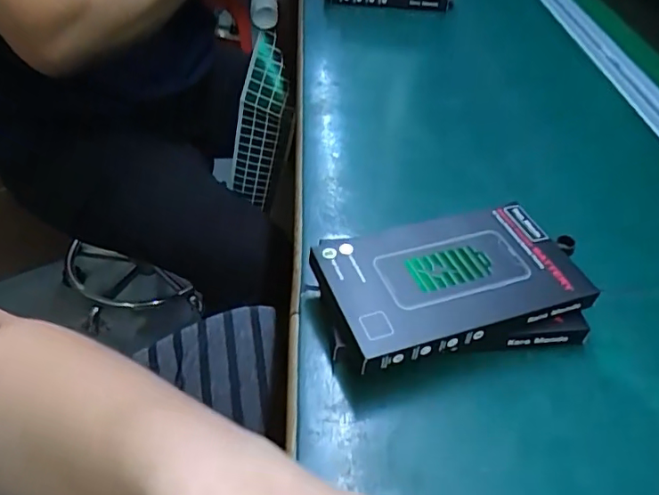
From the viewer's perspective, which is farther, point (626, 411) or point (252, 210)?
point (252, 210)

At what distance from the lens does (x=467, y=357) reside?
0.939 feet

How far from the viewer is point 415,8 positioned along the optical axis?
64.7 centimetres

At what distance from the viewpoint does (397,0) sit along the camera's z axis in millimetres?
628

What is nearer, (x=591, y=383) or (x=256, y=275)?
(x=591, y=383)

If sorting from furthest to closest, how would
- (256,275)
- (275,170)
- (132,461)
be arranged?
(275,170)
(256,275)
(132,461)

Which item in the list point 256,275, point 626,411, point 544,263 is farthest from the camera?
point 256,275

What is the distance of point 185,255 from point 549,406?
1.961ft

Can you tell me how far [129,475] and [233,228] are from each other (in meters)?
0.604

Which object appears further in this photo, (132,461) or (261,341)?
(261,341)

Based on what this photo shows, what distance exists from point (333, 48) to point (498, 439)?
582 millimetres

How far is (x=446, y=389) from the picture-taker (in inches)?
10.69

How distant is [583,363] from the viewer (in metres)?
0.286

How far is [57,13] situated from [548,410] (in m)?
0.555

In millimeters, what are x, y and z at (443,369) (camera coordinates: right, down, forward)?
(59, 62, 282)

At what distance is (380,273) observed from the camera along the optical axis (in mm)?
286

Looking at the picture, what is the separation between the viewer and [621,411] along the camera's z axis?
0.880 feet

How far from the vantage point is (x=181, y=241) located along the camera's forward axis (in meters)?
0.769

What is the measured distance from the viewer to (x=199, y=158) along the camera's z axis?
2.704ft

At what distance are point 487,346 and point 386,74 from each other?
50.0 centimetres

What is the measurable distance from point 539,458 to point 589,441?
27 mm

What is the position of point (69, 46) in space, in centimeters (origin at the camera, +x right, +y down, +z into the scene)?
(-26.3, -20.3, 55.6)

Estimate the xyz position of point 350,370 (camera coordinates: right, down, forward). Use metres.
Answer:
(0.010, 0.061, 0.273)
